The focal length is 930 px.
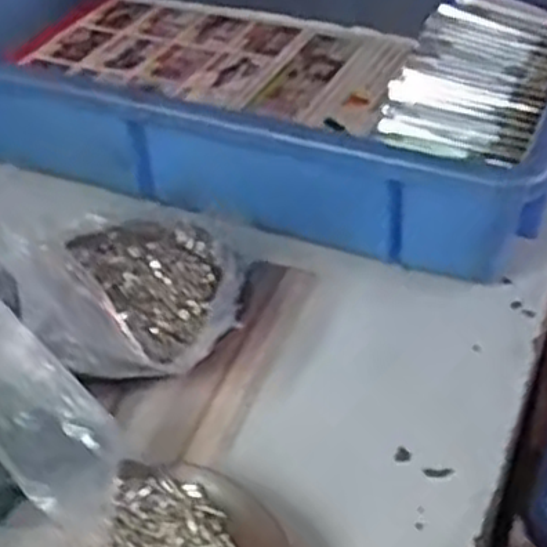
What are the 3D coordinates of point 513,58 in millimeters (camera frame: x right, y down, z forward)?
(148, -133, 576)

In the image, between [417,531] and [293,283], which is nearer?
[417,531]

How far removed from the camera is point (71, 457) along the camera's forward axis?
1.173 feet

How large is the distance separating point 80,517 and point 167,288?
0.146 m

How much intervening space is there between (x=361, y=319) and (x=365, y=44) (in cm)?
30.1

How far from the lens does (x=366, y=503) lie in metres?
0.379

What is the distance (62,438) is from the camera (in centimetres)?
36.0

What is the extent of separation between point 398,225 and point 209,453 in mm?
152

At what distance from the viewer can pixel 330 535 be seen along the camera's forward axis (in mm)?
365

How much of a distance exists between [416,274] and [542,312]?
6.5 centimetres

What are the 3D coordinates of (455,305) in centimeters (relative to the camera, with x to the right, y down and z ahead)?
(9.1, 1.6, 46.7)

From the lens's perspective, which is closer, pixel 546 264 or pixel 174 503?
pixel 174 503

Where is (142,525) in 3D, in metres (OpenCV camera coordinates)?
(-0.049, 0.095, 0.351)

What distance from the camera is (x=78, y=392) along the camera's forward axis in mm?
374

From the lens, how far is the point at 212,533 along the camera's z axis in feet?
1.155

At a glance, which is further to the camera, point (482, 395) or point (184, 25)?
point (184, 25)

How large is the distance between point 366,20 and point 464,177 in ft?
1.217

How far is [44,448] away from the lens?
1.176 feet

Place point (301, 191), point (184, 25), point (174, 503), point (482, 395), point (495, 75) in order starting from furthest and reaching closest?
point (184, 25), point (495, 75), point (301, 191), point (482, 395), point (174, 503)

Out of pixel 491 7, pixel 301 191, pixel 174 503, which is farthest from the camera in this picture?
pixel 491 7

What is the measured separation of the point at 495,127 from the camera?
54.9 centimetres

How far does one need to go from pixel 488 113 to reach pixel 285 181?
0.492 ft

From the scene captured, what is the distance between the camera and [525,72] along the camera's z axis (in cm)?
56.6
